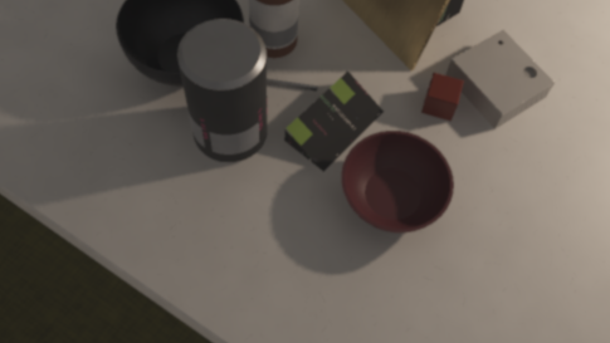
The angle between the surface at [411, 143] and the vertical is 23 degrees.
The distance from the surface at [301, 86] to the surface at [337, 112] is 5 cm.
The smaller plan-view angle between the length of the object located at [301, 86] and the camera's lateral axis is 8 degrees.
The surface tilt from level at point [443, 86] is 0 degrees.
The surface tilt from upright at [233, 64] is 90 degrees.
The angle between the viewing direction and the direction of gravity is 28 degrees.
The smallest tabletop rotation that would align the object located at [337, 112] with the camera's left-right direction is 48 degrees.
